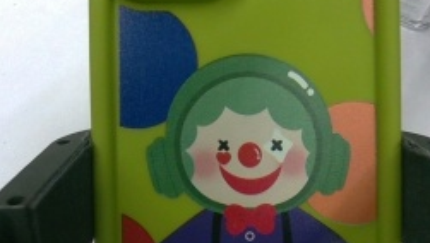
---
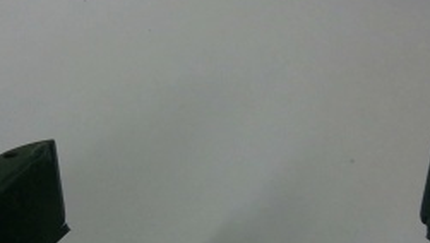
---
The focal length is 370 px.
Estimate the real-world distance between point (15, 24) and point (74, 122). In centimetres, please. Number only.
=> 9.6
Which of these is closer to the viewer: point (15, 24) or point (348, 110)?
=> point (348, 110)
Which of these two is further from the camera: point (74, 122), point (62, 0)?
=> point (62, 0)
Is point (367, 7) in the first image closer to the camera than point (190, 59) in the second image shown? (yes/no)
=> yes
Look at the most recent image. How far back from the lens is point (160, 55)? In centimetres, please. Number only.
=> 22.3
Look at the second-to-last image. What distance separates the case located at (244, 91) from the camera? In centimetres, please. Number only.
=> 8.1
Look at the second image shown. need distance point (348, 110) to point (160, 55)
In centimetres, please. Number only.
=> 11.2
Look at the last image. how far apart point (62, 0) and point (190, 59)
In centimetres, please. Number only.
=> 10.7
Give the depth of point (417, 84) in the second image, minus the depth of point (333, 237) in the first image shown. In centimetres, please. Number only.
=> 12.8
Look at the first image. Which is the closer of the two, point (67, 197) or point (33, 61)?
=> point (67, 197)
